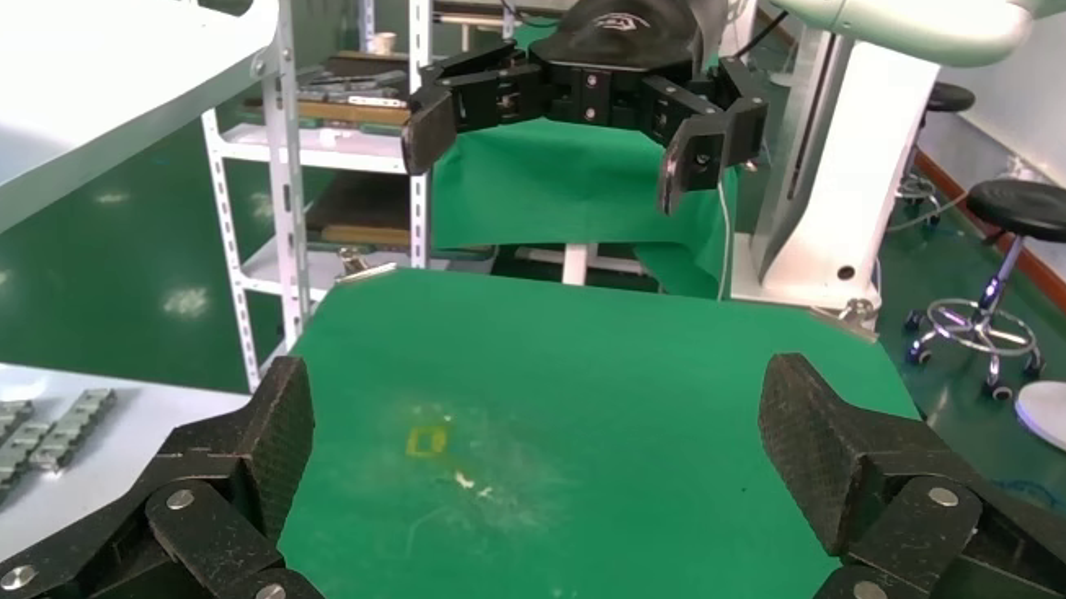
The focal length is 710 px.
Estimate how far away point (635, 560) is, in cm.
48.6
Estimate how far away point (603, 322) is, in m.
0.730
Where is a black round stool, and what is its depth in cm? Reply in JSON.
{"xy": [1039, 211], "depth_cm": 190.3}
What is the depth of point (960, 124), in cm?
310.1
